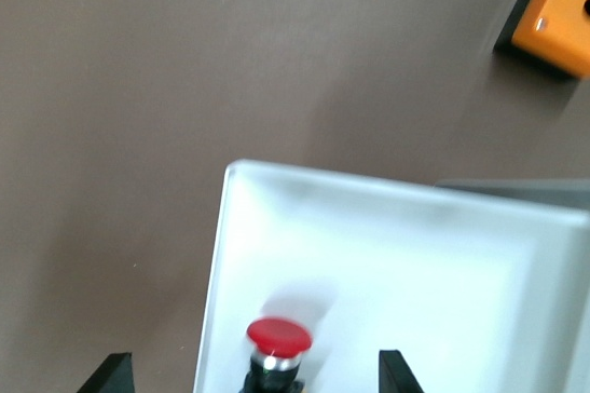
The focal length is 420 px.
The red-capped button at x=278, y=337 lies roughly 77mm from the fingertips.
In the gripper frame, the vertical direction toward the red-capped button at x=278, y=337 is down.
